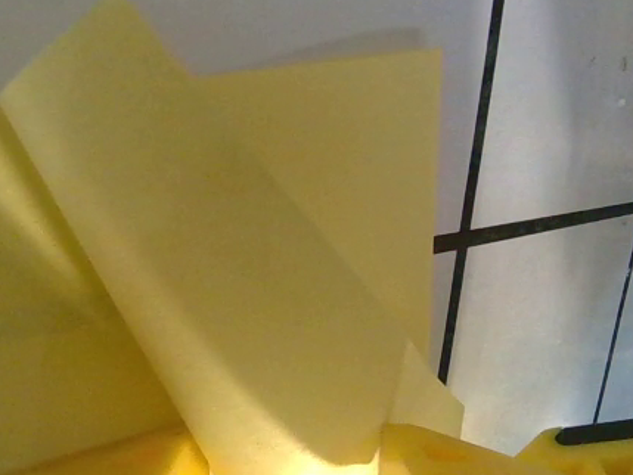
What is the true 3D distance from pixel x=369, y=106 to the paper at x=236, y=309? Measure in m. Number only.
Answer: 0.043
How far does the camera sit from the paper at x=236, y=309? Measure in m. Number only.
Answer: 0.077
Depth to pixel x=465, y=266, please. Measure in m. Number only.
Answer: 0.131
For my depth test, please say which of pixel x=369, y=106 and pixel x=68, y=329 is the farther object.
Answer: pixel x=369, y=106
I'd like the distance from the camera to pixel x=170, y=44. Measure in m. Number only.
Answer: 0.073
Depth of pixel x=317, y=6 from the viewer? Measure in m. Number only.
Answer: 0.087
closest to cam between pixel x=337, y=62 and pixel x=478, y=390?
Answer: pixel x=337, y=62
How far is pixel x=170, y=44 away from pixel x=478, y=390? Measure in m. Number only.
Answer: 0.116
